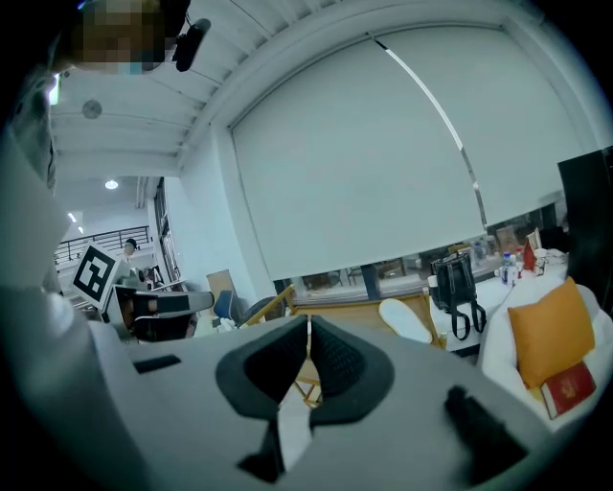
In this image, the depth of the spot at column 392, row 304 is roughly 0.53 meters.
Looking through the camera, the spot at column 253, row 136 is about 1.20 meters away.
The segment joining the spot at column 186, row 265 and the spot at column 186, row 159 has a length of 1.76 meters.
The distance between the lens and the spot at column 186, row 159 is 1.59 meters.
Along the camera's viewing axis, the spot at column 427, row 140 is 0.62 meters out.
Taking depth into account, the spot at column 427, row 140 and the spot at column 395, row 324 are 1.04 meters apart.
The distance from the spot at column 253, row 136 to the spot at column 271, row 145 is 0.31 meters.
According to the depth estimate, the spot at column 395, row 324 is 0.43 meters from the camera.
